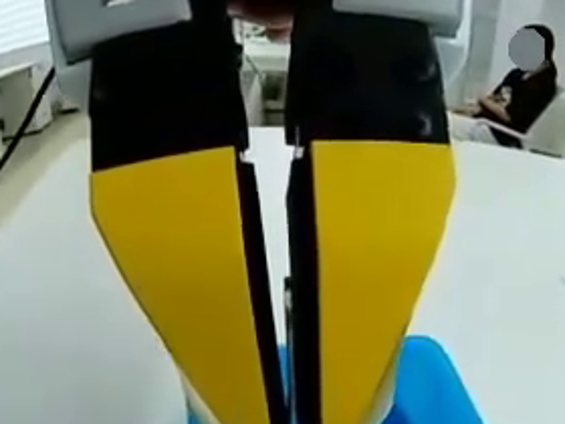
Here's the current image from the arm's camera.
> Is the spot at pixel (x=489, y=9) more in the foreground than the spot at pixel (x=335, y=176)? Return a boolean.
false
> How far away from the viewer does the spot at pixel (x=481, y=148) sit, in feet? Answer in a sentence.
The camera is 2.4 ft from the spot at pixel (x=481, y=148).
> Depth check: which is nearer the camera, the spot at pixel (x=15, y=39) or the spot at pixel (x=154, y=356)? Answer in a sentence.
That's the spot at pixel (x=154, y=356).
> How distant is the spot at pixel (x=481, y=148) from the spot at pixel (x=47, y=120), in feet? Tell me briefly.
Around 13.9 ft, point to point.
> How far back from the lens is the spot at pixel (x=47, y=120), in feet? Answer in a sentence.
That's 12.6 ft.
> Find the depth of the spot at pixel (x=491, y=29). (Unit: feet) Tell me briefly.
12.2 ft, roughly.
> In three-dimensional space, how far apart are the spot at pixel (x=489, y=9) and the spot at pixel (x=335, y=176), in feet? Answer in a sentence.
I get 15.3 ft.
